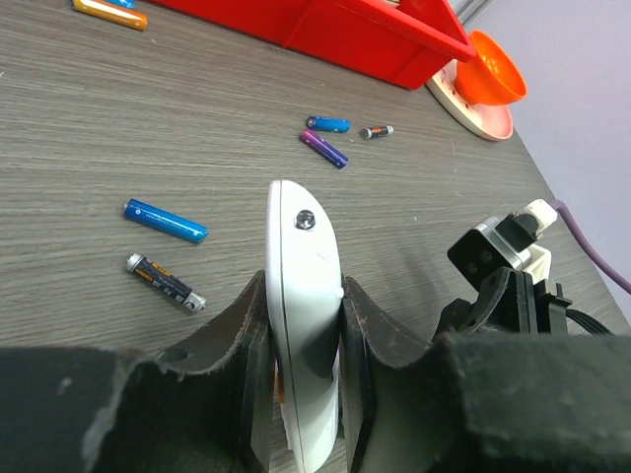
which is nearer, the tabletop at pixel (80, 118) or the spot at pixel (535, 446)
Answer in JSON. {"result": "spot at pixel (535, 446)"}
Length of the straight line joining the spot at pixel (438, 33) and the tabletop at pixel (80, 118)? Answer in meters. Answer in JSON. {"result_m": 0.325}
Not the pixel distance, the real one: how far is the spot at pixel (535, 446) from the spot at pixel (110, 224)? Answer in meters. Answer in JSON. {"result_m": 0.206}
How far does the spot at pixel (324, 296) lie from the point of view of this shot? Answer in meters. Answer in JSON. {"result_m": 0.100}
